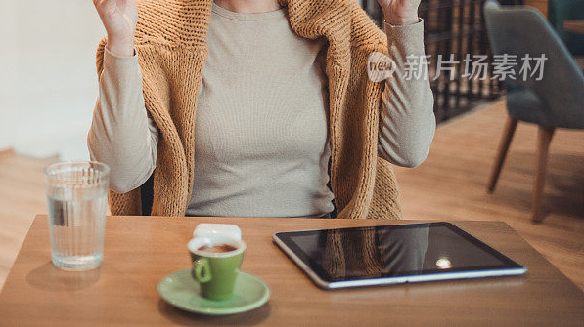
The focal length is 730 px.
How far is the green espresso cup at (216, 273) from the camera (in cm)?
76.4
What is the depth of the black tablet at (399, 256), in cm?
90.6
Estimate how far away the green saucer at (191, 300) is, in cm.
78.1
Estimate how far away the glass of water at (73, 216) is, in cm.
86.9
